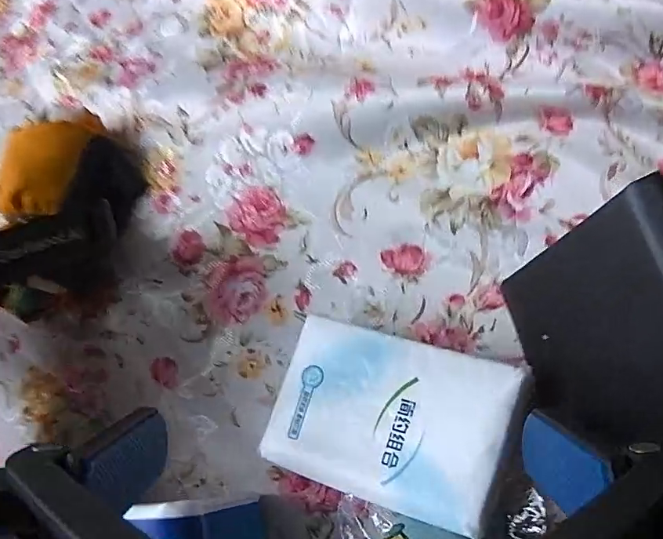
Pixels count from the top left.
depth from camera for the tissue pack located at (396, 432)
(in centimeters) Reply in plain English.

The range from the camera to the tissue pack located at (396, 432) is 15.3 centimeters.

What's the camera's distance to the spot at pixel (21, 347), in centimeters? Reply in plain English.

From where the picture was taken, the spot at pixel (21, 347) is about 24.1 centimeters away.

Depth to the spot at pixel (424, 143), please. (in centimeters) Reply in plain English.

The depth of the spot at pixel (424, 143) is 20.8 centimeters.

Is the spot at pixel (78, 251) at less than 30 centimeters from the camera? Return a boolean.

True

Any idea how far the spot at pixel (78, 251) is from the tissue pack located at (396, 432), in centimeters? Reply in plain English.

Taking depth into account, the spot at pixel (78, 251) and the tissue pack located at (396, 432) are 12.5 centimeters apart.

